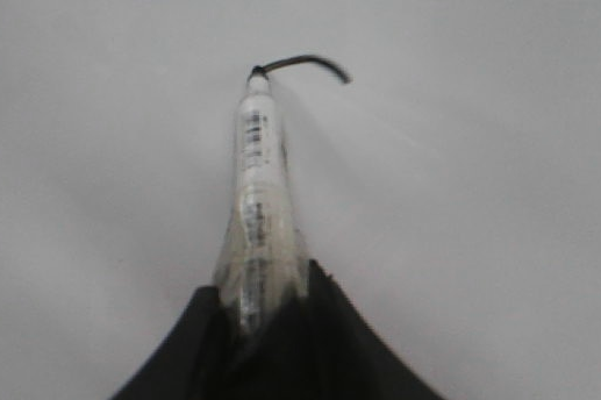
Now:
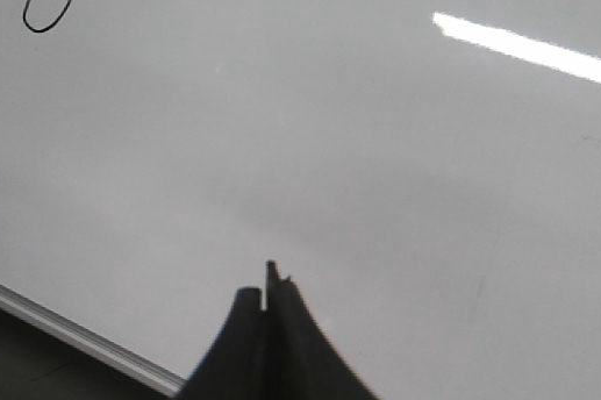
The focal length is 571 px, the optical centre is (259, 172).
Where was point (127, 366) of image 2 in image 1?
out of view
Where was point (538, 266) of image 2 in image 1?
out of view
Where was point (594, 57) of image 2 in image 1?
out of view
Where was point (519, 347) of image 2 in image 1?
out of view
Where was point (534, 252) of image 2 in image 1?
out of view
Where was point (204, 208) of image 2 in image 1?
out of view
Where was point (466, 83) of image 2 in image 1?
out of view
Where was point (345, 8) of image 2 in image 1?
out of view
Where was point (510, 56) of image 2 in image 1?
out of view
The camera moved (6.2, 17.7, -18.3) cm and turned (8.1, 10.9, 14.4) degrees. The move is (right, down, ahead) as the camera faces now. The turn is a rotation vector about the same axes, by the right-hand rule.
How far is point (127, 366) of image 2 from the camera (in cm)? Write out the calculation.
Match in image 1: out of view, so can't triangulate
Depth ≈ 42.5 cm
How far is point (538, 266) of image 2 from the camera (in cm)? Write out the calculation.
Match in image 1: out of view, so can't triangulate
Depth ≈ 31.8 cm
